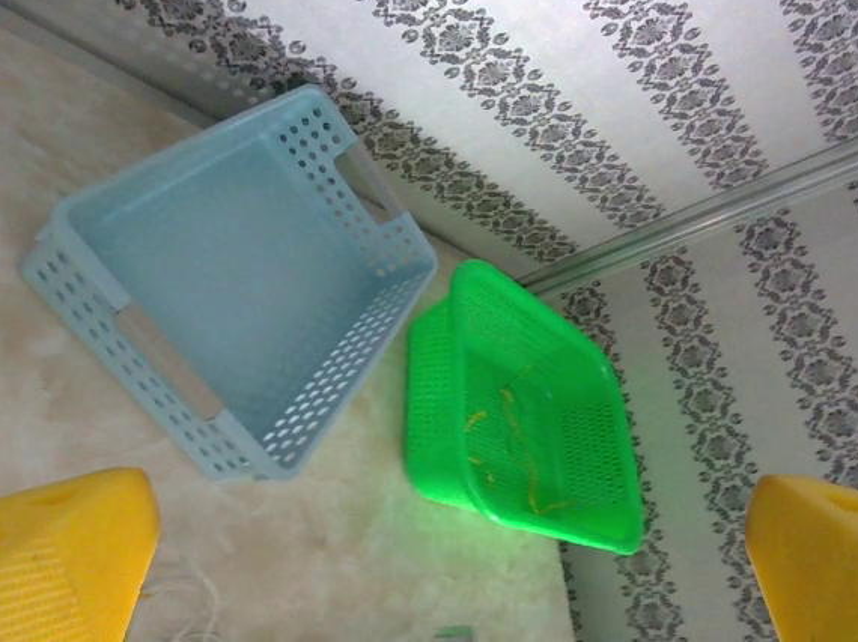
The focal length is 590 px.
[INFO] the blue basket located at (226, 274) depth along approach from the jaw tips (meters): 0.366
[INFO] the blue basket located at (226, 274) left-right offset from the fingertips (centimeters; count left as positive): 18.2
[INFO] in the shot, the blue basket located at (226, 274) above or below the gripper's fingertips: above
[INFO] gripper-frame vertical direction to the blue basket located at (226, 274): down
